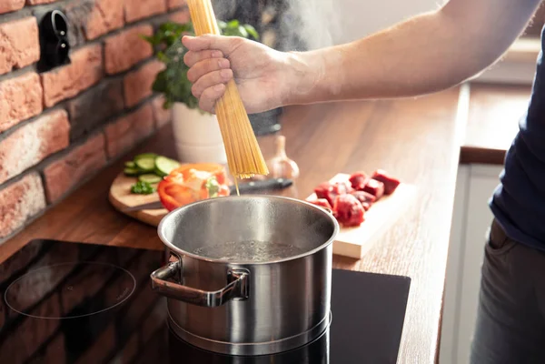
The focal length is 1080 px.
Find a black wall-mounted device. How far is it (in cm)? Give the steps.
Location: (54, 41)
Edge pixels: (51, 68), (55, 10)
Size in the image = sqrt((55 - 51)**2 + (68 - 10)**2) = 58 px
True size ~ 8.9 cm
Depth = focal length * true size / size in the image = 1080 * 8.9 / 58 = 165.7 cm
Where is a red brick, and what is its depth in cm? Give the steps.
Location: (74, 167)
Edge pixels: (45, 192), (104, 142)
Size in the image = sqrt((104 - 45)**2 + (192 - 142)**2) = 77 px
True size ~ 12.5 cm
Depth = focal length * true size / size in the image = 1080 * 12.5 / 77 = 175.3 cm
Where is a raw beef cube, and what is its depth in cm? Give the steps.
Location: (331, 190)
Edge pixels: (315, 193), (351, 187)
Size in the image = sqrt((351 - 315)**2 + (193 - 187)**2) = 36 px
True size ~ 5.6 cm
Depth = focal length * true size / size in the image = 1080 * 5.6 / 36 = 168.0 cm
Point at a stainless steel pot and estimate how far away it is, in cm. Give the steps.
Location: (243, 283)
Edge pixels: (153, 279), (331, 267)
Size in the image = sqrt((331 - 153)**2 + (279 - 267)**2) = 178 px
True size ~ 21.6 cm
Depth = focal length * true size / size in the image = 1080 * 21.6 / 178 = 131.1 cm
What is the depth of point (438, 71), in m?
1.58
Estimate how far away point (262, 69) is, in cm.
148.2
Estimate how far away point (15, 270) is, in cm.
150.3
